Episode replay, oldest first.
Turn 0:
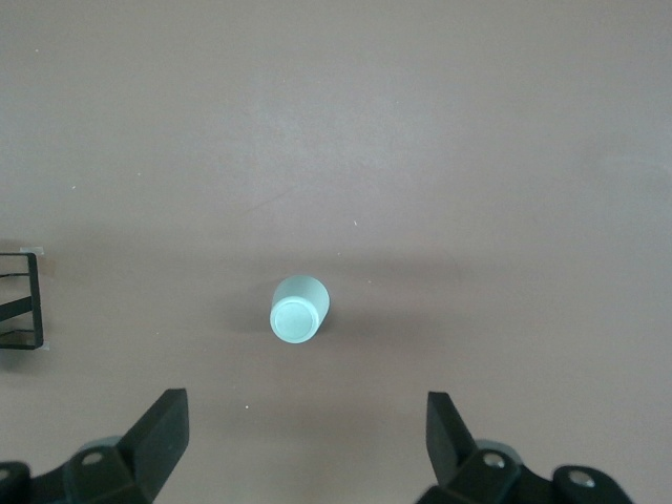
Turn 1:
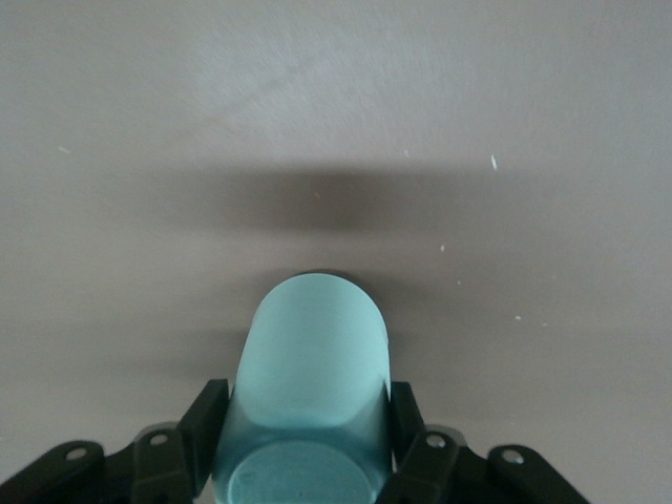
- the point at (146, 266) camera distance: 20.2 cm
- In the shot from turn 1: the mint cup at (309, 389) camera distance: 12.6 cm
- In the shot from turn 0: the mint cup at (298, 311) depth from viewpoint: 46.4 cm
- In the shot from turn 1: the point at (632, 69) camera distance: 17.4 cm
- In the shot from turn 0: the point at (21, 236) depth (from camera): 53.6 cm
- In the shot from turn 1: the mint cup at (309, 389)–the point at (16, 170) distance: 17.6 cm
